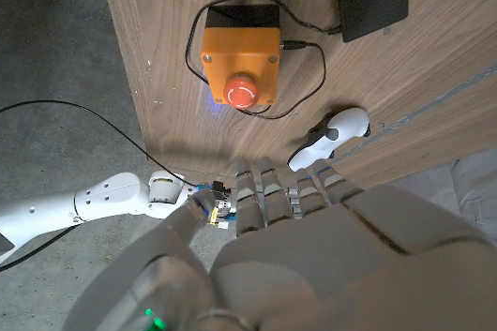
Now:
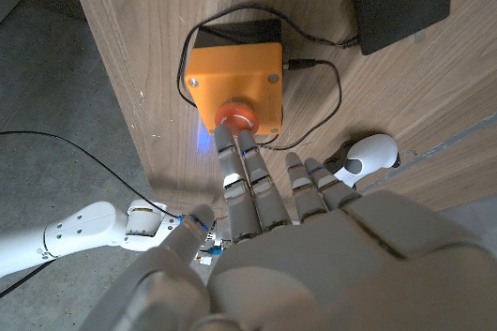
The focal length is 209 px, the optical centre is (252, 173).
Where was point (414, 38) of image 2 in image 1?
[383, 31]
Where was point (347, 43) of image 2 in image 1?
[332, 31]
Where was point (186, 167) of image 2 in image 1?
[183, 133]
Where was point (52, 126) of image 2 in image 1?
[30, 87]
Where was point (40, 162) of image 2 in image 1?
[23, 126]
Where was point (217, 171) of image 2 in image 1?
[212, 136]
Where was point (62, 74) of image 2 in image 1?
[35, 29]
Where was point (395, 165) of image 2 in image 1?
[366, 134]
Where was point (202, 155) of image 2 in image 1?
[199, 121]
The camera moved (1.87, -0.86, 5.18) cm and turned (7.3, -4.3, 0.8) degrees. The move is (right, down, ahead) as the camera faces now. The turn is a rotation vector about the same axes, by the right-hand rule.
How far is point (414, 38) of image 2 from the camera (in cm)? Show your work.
Match in image 1: (383, 31)
Lens distortion: small, but non-square pixels can throw off triangulation
Depth ≈ 19.1 cm
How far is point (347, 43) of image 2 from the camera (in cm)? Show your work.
Match in image 1: (332, 31)
Lens distortion: small, but non-square pixels can throw off triangulation
Depth ≈ 19.6 cm
